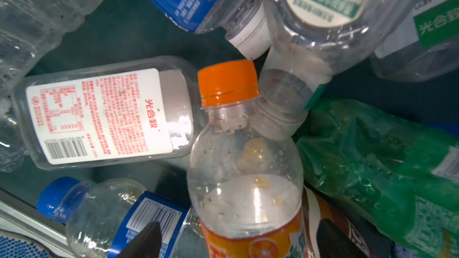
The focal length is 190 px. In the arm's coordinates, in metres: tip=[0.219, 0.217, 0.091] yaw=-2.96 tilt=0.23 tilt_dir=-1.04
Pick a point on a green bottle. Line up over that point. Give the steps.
Green bottle: at (415, 179)
Going straight down, the gripper lands at: (232, 231)
Gap right in the picture ≈ 0.101 m
Gap up in the picture ≈ 0.017 m
Picture right, in the arm's axes = (cos(yaw), sin(yaw)) = (cos(-2.96), sin(-2.96)) = (-0.984, -0.181)
Picture up, in the arm's axes = (-sin(yaw), cos(yaw)) = (0.181, -0.984)
Move = gap right × picture right + gap up × picture up = 0.101 × (-0.984, -0.181) + 0.017 × (0.181, -0.984) = (-0.096, -0.035) m
Goal = tip + move = (0.219, 0.217) + (-0.096, -0.035) = (0.123, 0.182) m
Distance to move = √((-0.096)² + (-0.035)²) = 0.102 m
Lined up to begin with (within 0.02 m)? 0.102 ≥ 0.02, so no
